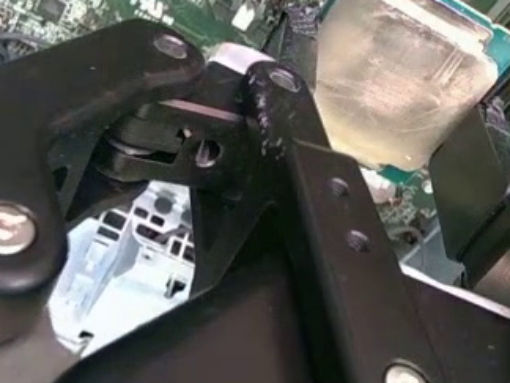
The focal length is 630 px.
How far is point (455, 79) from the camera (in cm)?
14.5
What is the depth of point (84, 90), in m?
0.084
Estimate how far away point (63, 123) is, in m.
0.078
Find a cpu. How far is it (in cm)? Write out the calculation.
Position in the image: (399, 65)
Opposite edges: (318, 25), (462, 114)
Size in pixels = sqrt((462 - 318)^2 + (114 - 25)^2) = 169 px
Actual size ≈ 4.1 cm
Distance = focal length * actual size / size in pixels = 630 * 4.1 / 169 = 15.3 cm
